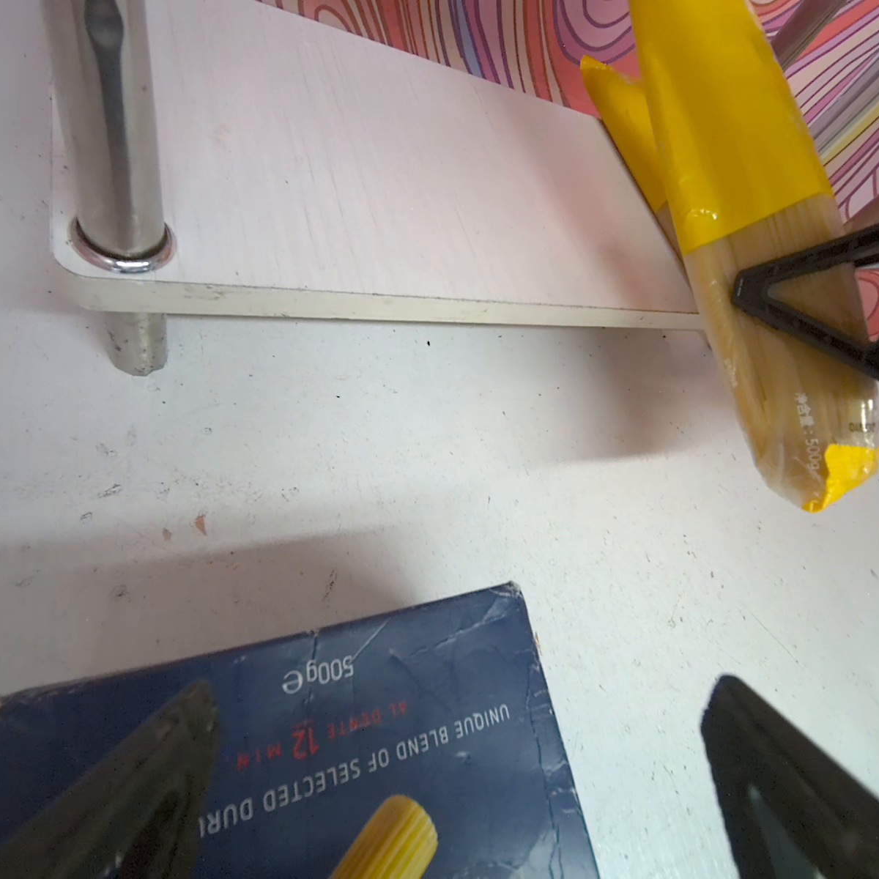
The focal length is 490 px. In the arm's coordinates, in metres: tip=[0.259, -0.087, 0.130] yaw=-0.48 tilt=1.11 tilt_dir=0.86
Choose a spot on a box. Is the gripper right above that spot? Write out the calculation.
Box: at (271, 737)
Where the gripper would land: (376, 736)
Offset right in the picture ≈ -0.027 m
Offset up in the picture ≈ 0.000 m
Picture right, in the arm's axes = (cos(yaw), sin(yaw)) = (cos(-0.48), sin(-0.48)) = (0.887, -0.462)
Picture up, in the arm's axes = (-sin(yaw), cos(yaw)) = (0.462, 0.887)
Move = offset right · picture right + offset up · picture up = -0.027 · (0.887, -0.462) + 0.000 · (0.462, 0.887) = (-0.024, 0.012) m
Goal = tip + move = (0.259, -0.087) + (-0.024, 0.012) = (0.235, -0.075) m
Length of the move = √((-0.024)² + 0.012²) = 0.027 m
Lined up (within 0.02 m)? 0.027 ≥ 0.02, so no
